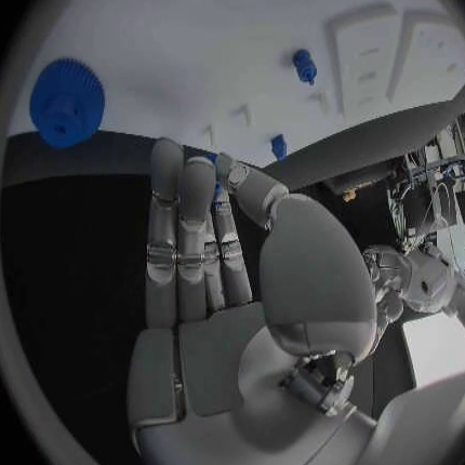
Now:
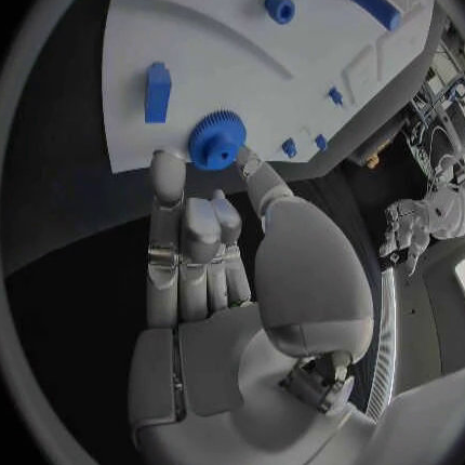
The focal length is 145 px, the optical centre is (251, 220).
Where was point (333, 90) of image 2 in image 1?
[304, 54]
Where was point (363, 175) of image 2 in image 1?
[337, 204]
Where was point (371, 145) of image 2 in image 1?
[352, 180]
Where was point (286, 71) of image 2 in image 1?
out of view
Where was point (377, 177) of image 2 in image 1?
[351, 213]
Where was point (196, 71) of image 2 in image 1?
out of view
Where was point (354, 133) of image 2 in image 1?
[335, 157]
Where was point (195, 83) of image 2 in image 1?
out of view
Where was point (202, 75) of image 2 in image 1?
out of view
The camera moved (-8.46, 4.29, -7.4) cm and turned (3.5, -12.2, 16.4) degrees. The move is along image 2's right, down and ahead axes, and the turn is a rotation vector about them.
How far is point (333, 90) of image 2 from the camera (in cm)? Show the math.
Same point in image 1: (304, 54)
Lens distortion: too large to triangulate
Depth ≈ 14.4 cm
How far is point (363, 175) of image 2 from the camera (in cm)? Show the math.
Same point in image 1: (337, 204)
Lens distortion: too large to triangulate
Depth ≈ 194.3 cm
